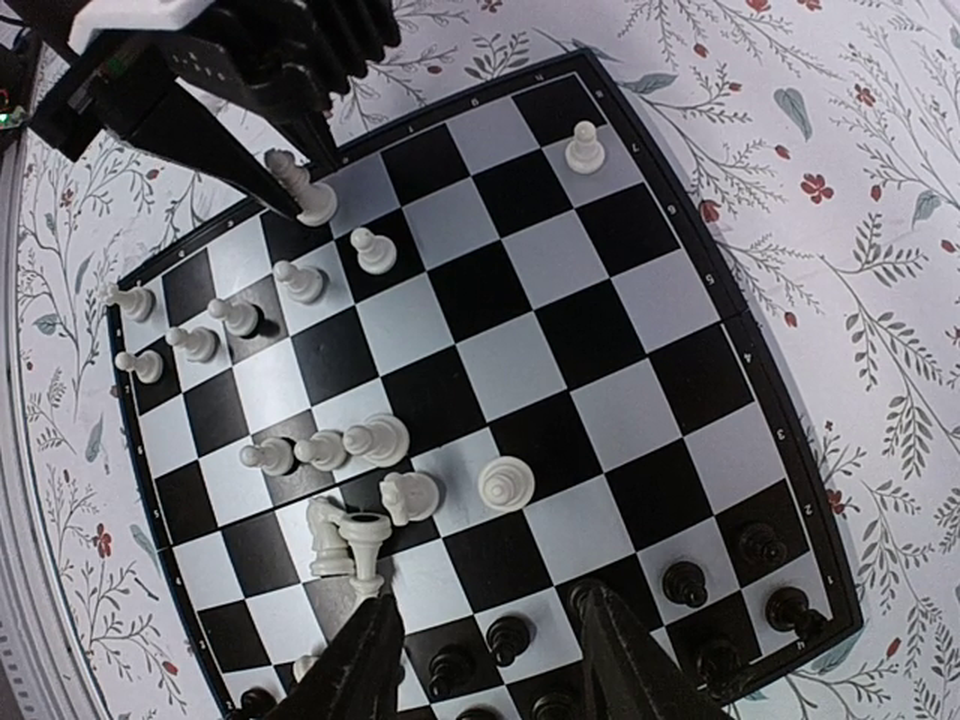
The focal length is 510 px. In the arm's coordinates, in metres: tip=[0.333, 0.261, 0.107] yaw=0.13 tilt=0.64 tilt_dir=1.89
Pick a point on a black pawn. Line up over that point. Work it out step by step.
Black pawn: pixel (507, 636)
Spot straight below the gripper: (519, 545)
Error right in the picture ≈ -0.004 m
Error up in the picture ≈ -0.034 m
Picture right, in the arm's axes = (cos(yaw), sin(yaw)) = (cos(0.13), sin(0.13)) = (0.992, 0.130)
Picture up, in the arm's axes = (-sin(yaw), cos(yaw)) = (-0.130, 0.992)
Move = error right × picture right + error up × picture up = -0.004 × (0.992, 0.130) + (-0.034) × (-0.130, 0.992) = (0.000, -0.034) m
New position = tip + move = (0.333, 0.261) + (0.000, -0.034) = (0.333, 0.227) m
Length of the move = √(0.000² + (-0.034)²) = 0.034 m
Lined up before moving (within 0.02 m)? 0.034 ≥ 0.02, so no
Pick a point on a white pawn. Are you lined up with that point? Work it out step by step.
White pawn: pixel (375, 248)
Spot straight below the gripper: (519, 545)
Error right in the picture ≈ -0.051 m
Error up in the picture ≈ 0.112 m
Picture right, in the arm's axes = (cos(yaw), sin(yaw)) = (cos(0.13), sin(0.13)) = (0.992, 0.130)
Picture up, in the arm's axes = (-sin(yaw), cos(yaw)) = (-0.130, 0.992)
Move = error right × picture right + error up × picture up = -0.051 × (0.992, 0.130) + 0.112 × (-0.130, 0.992) = (-0.065, 0.104) m
New position = tip + move = (0.333, 0.261) + (-0.065, 0.104) = (0.268, 0.365) m
Length of the move = √((-0.065)² + 0.104²) = 0.123 m
Lined up (within 0.02 m)? 0.123 ≥ 0.02, so no
